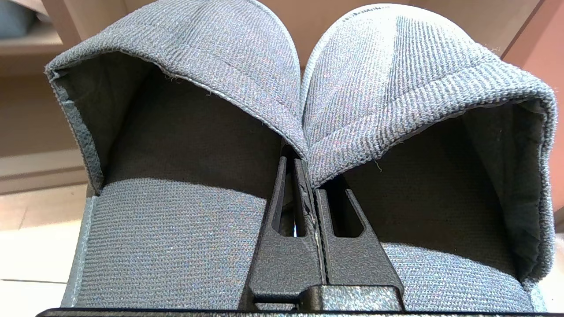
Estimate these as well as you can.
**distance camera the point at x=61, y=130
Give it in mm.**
~868 millimeters

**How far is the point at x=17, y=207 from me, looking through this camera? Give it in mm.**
~771 millimeters

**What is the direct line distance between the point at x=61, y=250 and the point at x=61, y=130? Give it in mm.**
~379 millimeters

